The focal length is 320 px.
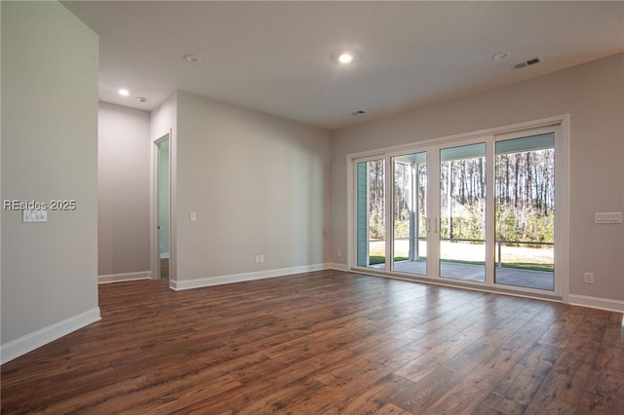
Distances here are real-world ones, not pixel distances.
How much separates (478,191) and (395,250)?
1842 millimetres

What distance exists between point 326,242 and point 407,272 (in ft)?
6.22

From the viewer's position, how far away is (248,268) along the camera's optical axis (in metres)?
5.61

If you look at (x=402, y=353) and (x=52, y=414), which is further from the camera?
(x=402, y=353)

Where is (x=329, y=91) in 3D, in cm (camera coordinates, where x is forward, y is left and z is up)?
(486, -26, 176)

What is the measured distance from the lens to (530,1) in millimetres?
2809

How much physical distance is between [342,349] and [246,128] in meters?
4.22

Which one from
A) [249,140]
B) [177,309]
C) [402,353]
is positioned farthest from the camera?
[249,140]

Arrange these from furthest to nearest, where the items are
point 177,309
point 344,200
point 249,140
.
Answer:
point 344,200 > point 249,140 > point 177,309

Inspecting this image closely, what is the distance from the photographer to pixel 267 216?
595 cm

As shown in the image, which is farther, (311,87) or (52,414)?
(311,87)

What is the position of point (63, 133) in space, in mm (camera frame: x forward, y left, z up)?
(2945, 2265, 672)

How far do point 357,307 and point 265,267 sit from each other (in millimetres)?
2429

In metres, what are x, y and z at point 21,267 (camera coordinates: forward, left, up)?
(2.53, 2.27, -0.47)

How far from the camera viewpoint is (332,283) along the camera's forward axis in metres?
5.32

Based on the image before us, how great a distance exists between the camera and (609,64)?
12.5 ft

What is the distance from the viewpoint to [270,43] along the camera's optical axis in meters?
3.51

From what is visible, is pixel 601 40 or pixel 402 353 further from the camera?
pixel 601 40

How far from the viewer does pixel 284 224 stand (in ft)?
20.4

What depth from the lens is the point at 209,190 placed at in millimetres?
5156

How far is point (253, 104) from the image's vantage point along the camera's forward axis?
5473 millimetres

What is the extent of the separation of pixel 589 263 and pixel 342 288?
312cm

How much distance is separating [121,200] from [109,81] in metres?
1.97
